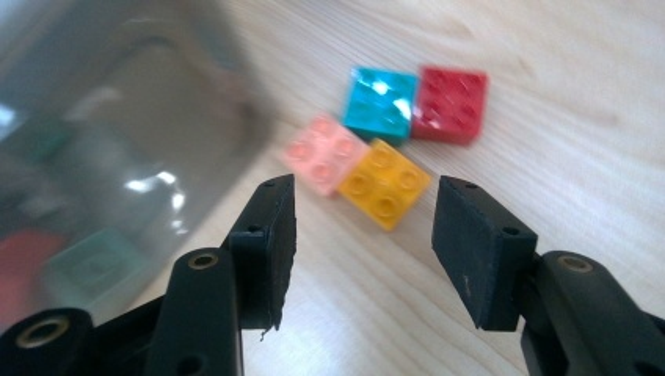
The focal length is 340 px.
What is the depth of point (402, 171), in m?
0.155
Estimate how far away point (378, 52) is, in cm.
19.0
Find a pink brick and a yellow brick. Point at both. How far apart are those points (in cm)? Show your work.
Pink brick: pixel (323, 152), depth ≈ 16.4 cm
Yellow brick: pixel (386, 182), depth ≈ 15.7 cm
Gap in the image plane ≈ 3.2 cm
Depth gap = 16.4 - 15.7 = 0.7 cm
Straight-line distance = sqrt(gap in the image plane^2 + depth gap^2) = sqrt(3.2^2 + 0.7^2) = 3.3 cm
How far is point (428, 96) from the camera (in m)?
0.162
